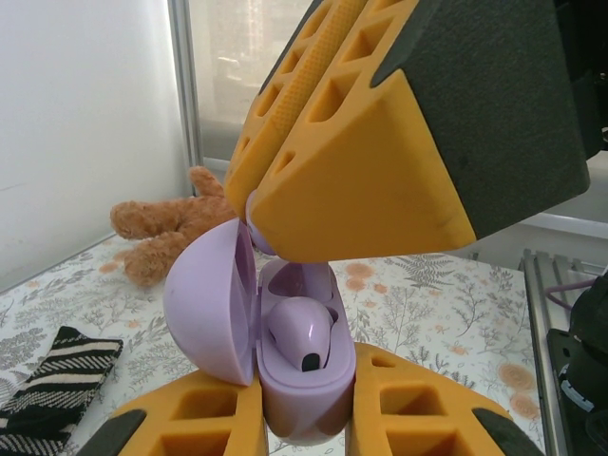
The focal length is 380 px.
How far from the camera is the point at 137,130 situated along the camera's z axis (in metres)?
0.78

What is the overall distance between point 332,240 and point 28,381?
0.47m

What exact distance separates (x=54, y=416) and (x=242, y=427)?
0.41 metres

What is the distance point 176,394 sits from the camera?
71 millimetres

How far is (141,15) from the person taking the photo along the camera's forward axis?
28.42 inches

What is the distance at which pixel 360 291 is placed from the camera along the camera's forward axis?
1.875ft

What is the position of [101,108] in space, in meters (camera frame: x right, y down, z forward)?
(-0.370, -0.222, 0.690)

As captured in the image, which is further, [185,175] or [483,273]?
[185,175]

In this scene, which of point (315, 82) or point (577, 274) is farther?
point (577, 274)

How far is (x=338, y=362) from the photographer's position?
0.07 m

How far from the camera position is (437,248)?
2.74 inches

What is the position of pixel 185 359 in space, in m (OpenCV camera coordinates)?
(-0.136, 0.157, 0.444)

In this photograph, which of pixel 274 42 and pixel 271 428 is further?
pixel 274 42

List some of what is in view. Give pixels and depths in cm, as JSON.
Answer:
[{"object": "pane", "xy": [247, 57], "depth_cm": 80.4}, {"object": "open lilac charging case", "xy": [238, 323], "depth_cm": 7.3}]

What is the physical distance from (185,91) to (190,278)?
33.14 inches

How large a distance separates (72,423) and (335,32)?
426 millimetres

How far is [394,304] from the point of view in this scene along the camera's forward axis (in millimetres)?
545

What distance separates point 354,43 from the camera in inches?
2.83
